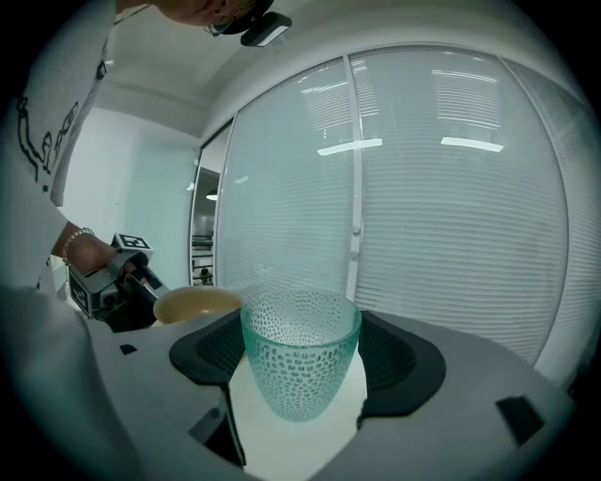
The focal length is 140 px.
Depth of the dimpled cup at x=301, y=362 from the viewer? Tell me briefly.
Measured from the camera, the dimpled cup at x=301, y=362 is 5.7 cm away.
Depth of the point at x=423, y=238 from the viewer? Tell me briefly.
Measured from the camera, the point at x=423, y=238 is 40.3 cm away.
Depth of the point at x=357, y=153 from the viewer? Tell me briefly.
Measured from the camera, the point at x=357, y=153 is 52.7 cm away.
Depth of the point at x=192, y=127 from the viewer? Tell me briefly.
Measured from the camera, the point at x=192, y=127 is 135.4 cm away.
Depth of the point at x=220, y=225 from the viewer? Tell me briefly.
Measured from the camera, the point at x=220, y=225 is 107.6 cm away.
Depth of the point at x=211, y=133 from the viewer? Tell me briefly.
Measured from the camera, the point at x=211, y=133 is 131.0 cm away.
